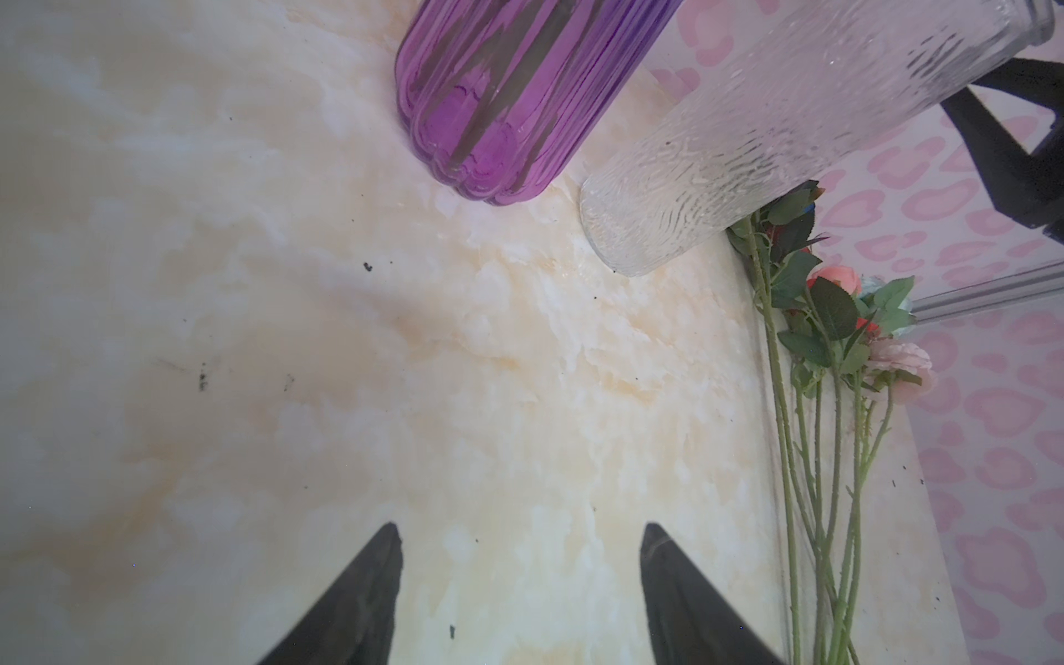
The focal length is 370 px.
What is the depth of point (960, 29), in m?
0.139
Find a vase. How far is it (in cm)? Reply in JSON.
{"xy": [855, 63], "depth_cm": 15.7}
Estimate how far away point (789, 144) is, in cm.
18.4
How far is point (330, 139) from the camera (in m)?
0.183
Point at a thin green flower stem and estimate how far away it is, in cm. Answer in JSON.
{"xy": [792, 562], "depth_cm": 29.7}
